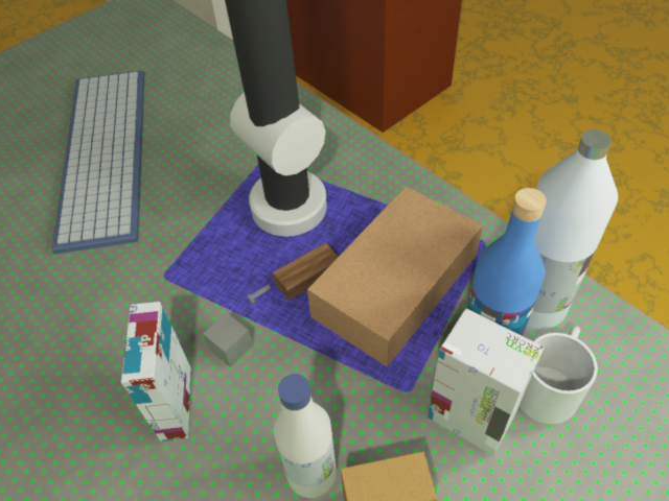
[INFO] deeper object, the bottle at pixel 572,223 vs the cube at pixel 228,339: The cube
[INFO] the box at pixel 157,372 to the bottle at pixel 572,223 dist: 49 cm
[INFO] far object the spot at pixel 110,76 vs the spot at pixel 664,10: The spot at pixel 664,10
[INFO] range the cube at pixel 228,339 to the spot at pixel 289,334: 9 cm
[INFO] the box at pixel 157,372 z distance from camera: 70 cm
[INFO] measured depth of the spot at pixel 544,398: 76 cm
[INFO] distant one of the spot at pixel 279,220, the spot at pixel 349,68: The spot at pixel 349,68
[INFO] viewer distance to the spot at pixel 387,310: 83 cm
